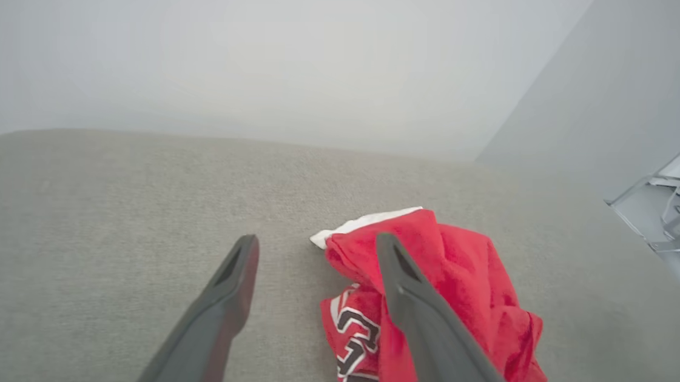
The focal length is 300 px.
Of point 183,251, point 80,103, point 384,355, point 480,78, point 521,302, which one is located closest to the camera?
point 384,355

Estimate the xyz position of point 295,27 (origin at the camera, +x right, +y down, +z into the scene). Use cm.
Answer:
(-7.4, -27.0, 48.6)

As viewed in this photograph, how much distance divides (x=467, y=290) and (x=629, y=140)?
126.4cm

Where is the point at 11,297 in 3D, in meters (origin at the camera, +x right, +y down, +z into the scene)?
(-0.262, 0.085, 0.210)

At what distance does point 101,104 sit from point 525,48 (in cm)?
83.6

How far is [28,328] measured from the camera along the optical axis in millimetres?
201

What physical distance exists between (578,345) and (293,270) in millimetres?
326

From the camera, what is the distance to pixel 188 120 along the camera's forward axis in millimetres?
544

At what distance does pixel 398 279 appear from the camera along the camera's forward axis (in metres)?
0.083

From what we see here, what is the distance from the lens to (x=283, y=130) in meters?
0.620

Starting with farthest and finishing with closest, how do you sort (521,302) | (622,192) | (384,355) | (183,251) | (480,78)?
(622,192) → (480,78) → (521,302) → (183,251) → (384,355)

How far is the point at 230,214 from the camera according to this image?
1.047ft

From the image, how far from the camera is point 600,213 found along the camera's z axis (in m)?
0.556

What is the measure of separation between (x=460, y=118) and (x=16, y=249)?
79.4cm

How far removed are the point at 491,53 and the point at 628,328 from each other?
0.528 m

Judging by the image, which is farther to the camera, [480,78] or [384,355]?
[480,78]

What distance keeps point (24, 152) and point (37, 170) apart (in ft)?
0.144

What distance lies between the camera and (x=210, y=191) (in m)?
0.336

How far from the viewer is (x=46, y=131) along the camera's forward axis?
1.156ft

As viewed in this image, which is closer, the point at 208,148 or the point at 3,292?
the point at 3,292

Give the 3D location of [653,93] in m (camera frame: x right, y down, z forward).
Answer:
(0.948, -0.295, 0.898)

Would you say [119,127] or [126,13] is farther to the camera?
[119,127]

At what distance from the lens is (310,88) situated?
57.0cm
